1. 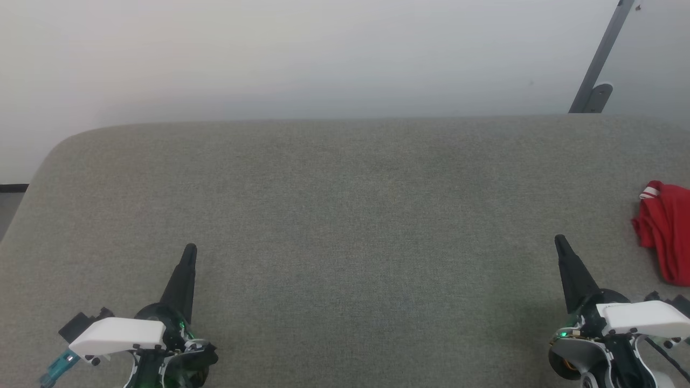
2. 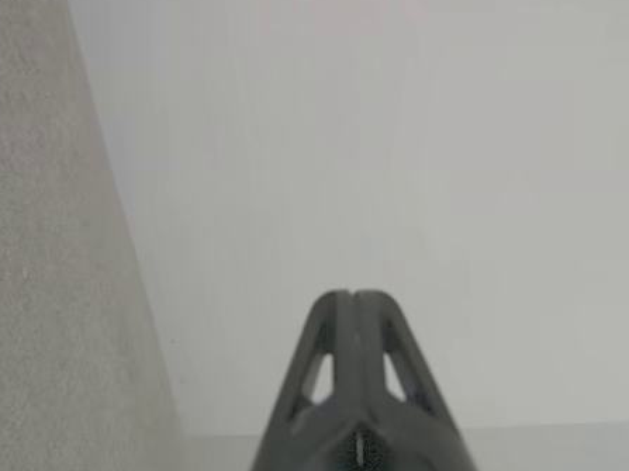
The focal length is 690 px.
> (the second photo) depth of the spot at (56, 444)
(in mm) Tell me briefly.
346 mm or so.
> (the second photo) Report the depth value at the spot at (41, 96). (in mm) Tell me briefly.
Roughly 345 mm from the viewpoint.
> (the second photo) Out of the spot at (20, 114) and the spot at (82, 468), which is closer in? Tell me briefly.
the spot at (20, 114)
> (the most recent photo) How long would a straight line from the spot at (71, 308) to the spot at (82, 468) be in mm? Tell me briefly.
Roughly 84 mm.
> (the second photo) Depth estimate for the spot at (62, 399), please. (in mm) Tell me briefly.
Estimated at 354 mm.
